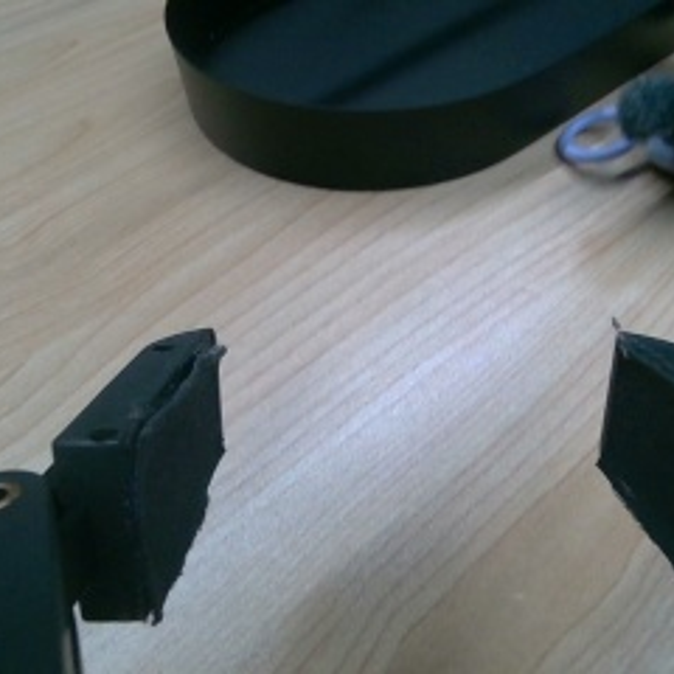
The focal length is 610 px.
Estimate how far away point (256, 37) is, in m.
0.26
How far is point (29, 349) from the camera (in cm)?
16.8
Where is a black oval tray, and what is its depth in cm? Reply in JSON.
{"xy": [360, 94], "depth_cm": 22.9}
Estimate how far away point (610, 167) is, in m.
0.20
